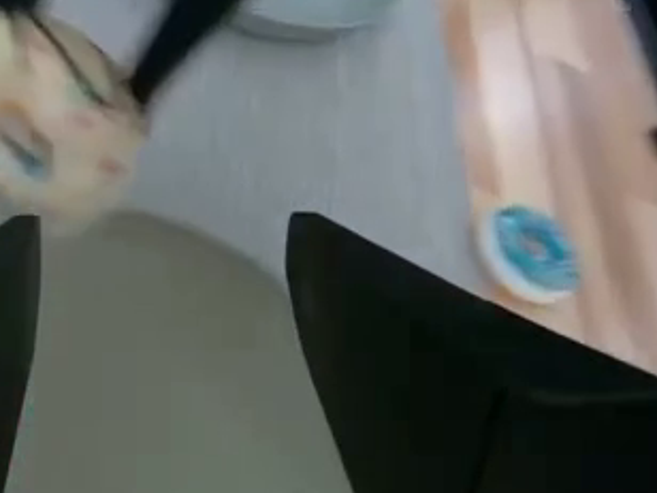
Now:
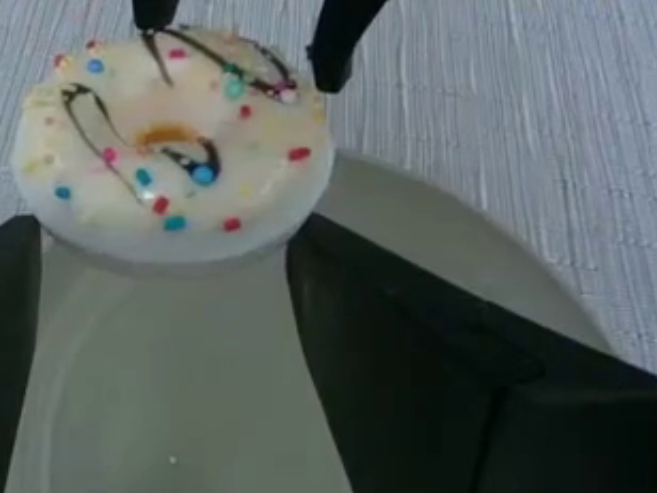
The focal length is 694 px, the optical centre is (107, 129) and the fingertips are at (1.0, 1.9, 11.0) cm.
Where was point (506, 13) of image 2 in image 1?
[332, 128]
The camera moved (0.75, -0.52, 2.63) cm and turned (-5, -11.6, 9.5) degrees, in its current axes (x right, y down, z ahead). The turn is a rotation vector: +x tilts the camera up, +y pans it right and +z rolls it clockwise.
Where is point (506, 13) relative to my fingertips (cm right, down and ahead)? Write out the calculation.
In image 1: (332, 128)
Lens distortion: small, but the parallax is too slight for a reliable depth
Depth ≈ 30.6 cm
Right of the camera ≈ 17.8 cm
Down from the camera ≈ -5.1 cm
Offset = (right, down, depth) - fingertips = (17.8, -5.1, 30.6) - (1.0, 1.9, 11.0) = (16.8, -7.0, 19.6) cm
Between the fingers? no
